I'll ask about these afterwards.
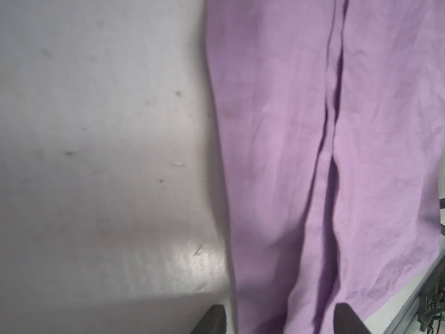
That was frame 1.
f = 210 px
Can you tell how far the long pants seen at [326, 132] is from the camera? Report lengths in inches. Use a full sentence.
In camera coordinates, the long pants seen at [326, 132] have a depth of 4.1 inches.
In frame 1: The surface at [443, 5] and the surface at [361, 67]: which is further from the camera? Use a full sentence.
For the surface at [443, 5] versus the surface at [361, 67], the deeper object is the surface at [443, 5].
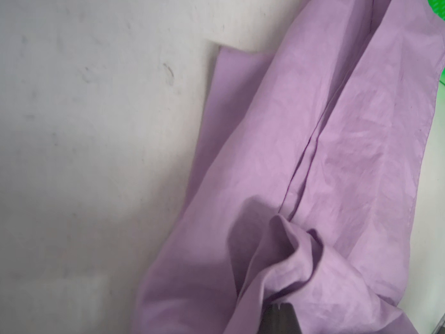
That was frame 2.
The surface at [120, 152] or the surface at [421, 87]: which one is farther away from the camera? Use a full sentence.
Between the surface at [120, 152] and the surface at [421, 87], the more distant from the lens is the surface at [421, 87].
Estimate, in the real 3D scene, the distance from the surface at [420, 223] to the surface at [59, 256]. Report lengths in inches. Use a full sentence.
A straight line from the surface at [420, 223] to the surface at [59, 256] would be 18.8 inches long.
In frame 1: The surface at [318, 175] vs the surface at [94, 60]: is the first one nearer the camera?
no
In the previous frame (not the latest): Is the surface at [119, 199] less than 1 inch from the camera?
no
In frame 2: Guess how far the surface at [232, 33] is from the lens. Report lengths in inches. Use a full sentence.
The photo places the surface at [232, 33] at a depth of 4.8 inches.
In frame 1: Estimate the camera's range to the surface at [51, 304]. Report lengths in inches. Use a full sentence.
The camera sees the surface at [51, 304] at a depth of 2.8 inches.
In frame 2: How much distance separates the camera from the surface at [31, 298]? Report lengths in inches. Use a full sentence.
The camera is separated from the surface at [31, 298] by 3.1 inches.
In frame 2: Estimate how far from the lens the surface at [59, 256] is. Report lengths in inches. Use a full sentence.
The camera is separated from the surface at [59, 256] by 3.3 inches.
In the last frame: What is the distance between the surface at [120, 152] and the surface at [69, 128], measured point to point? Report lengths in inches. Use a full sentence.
The distance from the surface at [120, 152] to the surface at [69, 128] is 0.6 inches.
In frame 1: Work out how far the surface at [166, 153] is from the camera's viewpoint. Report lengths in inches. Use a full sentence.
Seen from the camera, the surface at [166, 153] lies at a depth of 3.2 inches.
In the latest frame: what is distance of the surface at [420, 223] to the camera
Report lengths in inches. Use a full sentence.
Judging by eye, the surface at [420, 223] is 12.7 inches from the camera.
